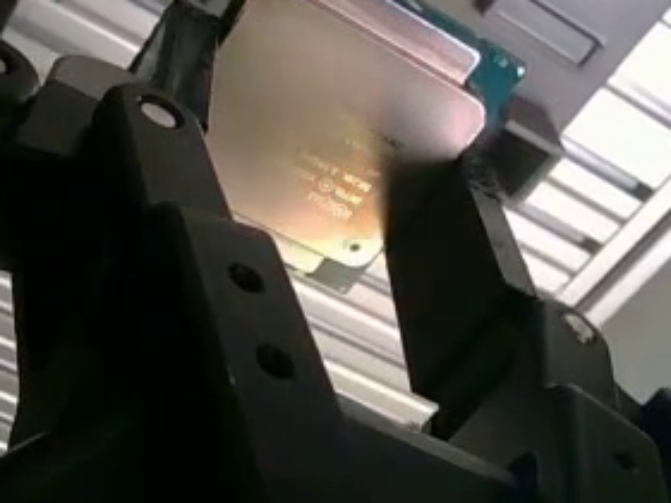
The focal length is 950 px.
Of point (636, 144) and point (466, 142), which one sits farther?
point (636, 144)

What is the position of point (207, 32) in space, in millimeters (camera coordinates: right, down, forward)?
(-19, -33, 138)

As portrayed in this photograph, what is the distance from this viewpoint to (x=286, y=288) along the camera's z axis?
89 mm

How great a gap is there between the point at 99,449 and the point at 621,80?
416 mm

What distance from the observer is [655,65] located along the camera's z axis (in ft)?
1.466

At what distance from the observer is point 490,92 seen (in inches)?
5.63

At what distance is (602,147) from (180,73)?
378 millimetres

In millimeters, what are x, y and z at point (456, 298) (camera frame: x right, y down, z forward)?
(17, 6, 137)

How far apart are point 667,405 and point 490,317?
0.025 meters

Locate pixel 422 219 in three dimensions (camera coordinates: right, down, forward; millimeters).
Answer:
(14, -5, 153)

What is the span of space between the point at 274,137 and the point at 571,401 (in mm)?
64

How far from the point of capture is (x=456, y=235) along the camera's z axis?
0.143 meters

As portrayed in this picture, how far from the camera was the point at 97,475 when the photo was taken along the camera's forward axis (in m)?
0.074

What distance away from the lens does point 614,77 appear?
1.474 ft

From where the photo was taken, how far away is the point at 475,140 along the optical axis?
5.79 inches

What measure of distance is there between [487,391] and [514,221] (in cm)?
38.1

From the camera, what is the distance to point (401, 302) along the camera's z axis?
0.148 meters

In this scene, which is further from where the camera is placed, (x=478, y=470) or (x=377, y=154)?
(x=377, y=154)

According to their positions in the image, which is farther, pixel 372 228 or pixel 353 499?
pixel 372 228

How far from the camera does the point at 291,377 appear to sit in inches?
3.13

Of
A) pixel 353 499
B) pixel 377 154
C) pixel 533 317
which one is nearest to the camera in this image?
pixel 353 499

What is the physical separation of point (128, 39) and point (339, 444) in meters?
0.376

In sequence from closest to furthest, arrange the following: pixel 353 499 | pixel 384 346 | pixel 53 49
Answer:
pixel 353 499
pixel 53 49
pixel 384 346
